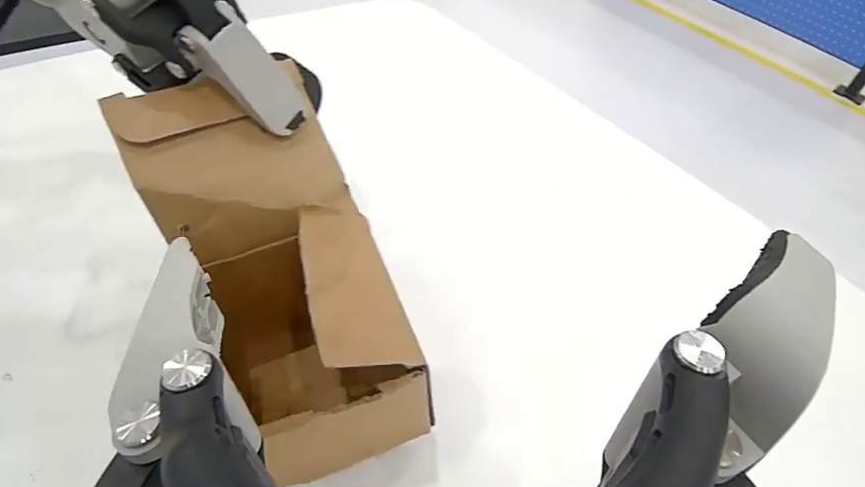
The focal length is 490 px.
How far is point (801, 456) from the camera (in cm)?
26.8
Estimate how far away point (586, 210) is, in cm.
39.3
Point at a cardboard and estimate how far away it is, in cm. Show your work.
Pixel: (369, 402)
Endpoints: (192, 83), (370, 455)
Span in pixels = √((370 - 192)² + (455 - 83)²) = 412 px
True span ≈ 17.9 cm
Distance from the camera = focal length × true span / span in pixels = 490 × 17.9 / 412 = 21.3 cm
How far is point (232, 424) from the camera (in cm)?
8.1
